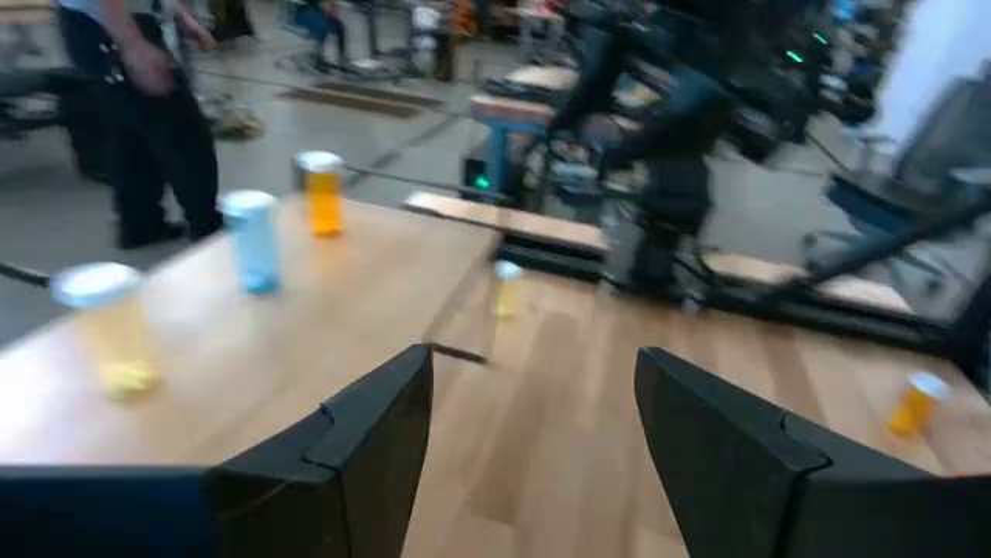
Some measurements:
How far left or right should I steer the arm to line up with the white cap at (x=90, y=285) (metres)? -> Best guess: 0.186 m to the left.
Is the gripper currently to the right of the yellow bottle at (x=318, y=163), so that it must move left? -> Yes
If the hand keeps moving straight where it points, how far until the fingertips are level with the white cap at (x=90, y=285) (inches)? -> Estimated 4.0 in.
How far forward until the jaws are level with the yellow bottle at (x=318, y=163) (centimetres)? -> 28.6 cm forward.
